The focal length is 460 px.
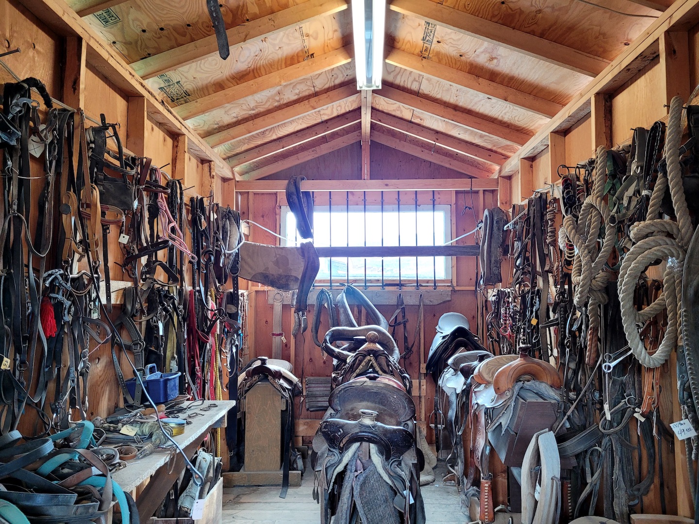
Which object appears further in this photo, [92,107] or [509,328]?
[509,328]

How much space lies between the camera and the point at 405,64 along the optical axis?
12.5ft

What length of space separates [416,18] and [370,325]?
2.45 metres

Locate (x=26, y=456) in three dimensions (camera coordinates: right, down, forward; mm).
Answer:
(-1005, 607, 1449)

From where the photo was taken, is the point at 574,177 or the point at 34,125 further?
the point at 574,177

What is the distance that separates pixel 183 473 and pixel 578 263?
9.40 ft

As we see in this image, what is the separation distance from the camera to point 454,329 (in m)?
4.68

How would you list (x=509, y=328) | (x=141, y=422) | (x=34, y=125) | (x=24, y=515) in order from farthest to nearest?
1. (x=509, y=328)
2. (x=141, y=422)
3. (x=34, y=125)
4. (x=24, y=515)

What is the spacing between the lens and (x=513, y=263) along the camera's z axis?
4.49 m

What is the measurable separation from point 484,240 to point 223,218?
246cm

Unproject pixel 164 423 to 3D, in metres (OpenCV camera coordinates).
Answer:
(-0.86, 0.75, 2.15)

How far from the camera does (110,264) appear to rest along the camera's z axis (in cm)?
259

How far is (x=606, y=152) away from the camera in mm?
2502

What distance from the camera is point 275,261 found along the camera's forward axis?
4172 millimetres

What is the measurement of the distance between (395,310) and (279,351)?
1472 millimetres

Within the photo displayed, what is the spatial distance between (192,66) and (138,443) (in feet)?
8.07

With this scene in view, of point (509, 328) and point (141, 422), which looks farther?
point (509, 328)

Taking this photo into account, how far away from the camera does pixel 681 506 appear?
2.22 meters

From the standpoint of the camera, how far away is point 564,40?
2.92 meters

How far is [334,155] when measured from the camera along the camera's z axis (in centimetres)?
591

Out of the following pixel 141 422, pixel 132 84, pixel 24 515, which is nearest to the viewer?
pixel 24 515

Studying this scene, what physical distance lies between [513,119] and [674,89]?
1.99 meters

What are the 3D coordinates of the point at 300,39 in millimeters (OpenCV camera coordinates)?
(-366, -1672, 3492)
